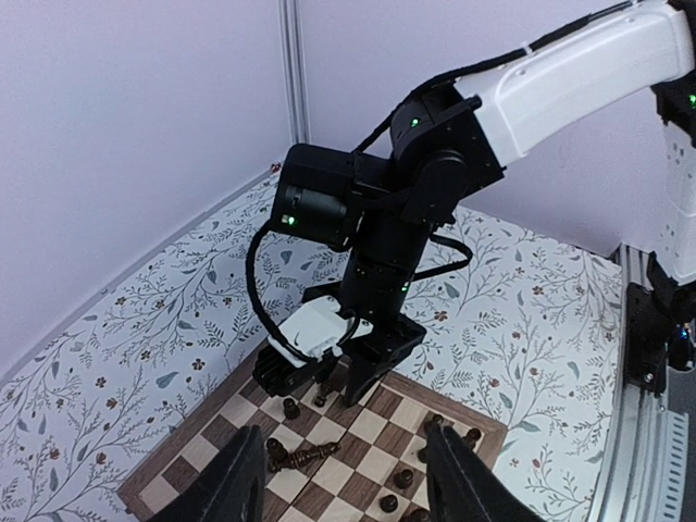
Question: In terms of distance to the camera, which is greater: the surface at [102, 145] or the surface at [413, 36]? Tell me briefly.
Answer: The surface at [413, 36] is more distant.

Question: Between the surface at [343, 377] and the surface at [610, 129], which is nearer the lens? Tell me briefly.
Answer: The surface at [343, 377] is the nearer one.

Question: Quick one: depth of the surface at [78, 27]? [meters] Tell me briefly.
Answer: Depth: 0.352 m.

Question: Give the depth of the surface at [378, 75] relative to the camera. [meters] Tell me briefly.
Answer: Approximately 0.662 m.

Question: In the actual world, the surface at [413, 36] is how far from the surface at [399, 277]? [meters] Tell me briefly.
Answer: Looks like 0.509 m.

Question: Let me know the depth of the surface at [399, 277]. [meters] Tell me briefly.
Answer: Depth: 0.284 m.

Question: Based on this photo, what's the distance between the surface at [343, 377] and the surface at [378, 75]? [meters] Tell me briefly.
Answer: approx 0.560 m

